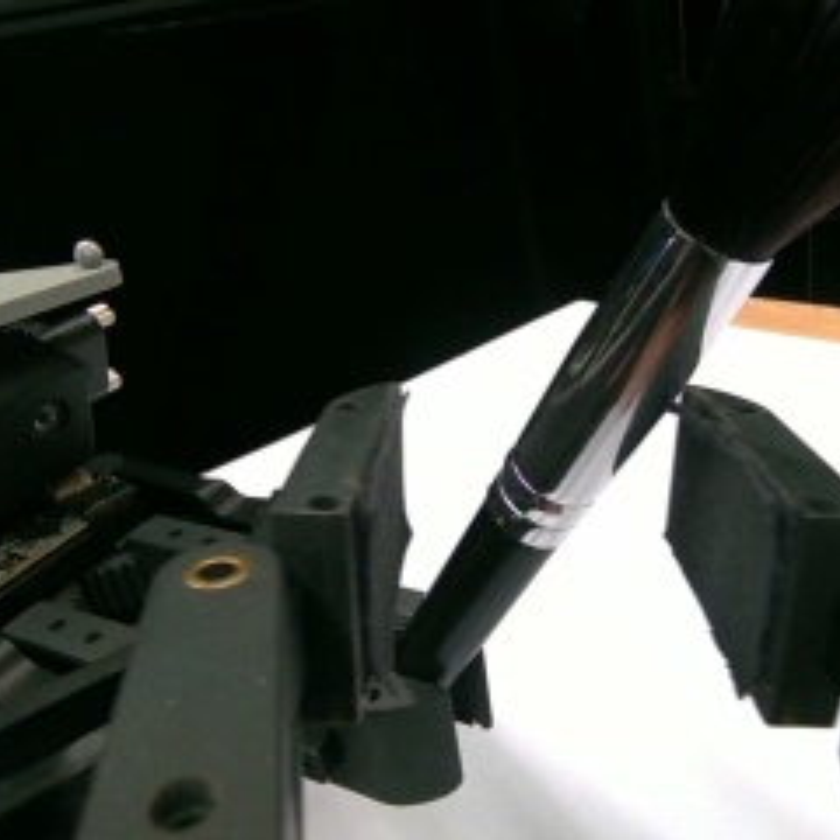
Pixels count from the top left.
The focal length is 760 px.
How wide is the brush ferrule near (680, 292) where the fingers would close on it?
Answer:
around 1.2 centimeters
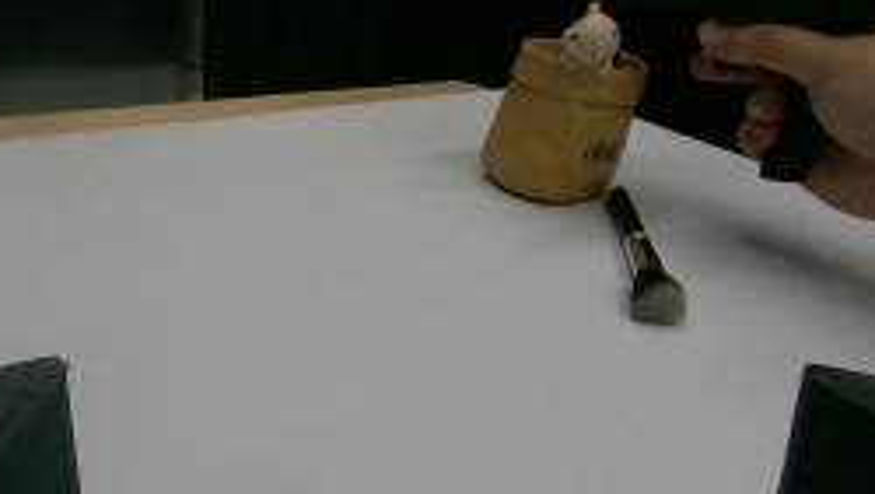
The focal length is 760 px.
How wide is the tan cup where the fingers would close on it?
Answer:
around 7.4 centimeters
